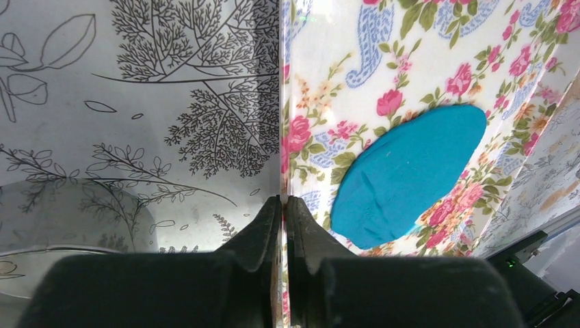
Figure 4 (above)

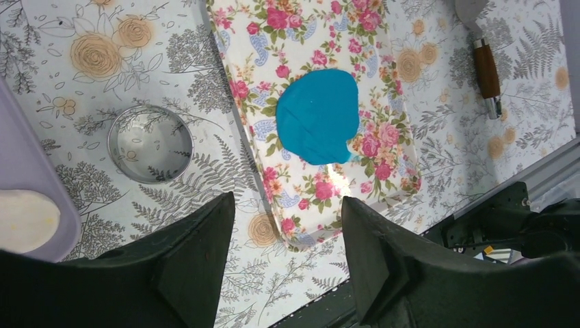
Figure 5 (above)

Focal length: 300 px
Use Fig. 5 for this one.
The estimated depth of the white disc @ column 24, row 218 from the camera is 24.7 cm.
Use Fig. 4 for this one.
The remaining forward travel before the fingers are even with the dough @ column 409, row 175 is 3.5 cm.
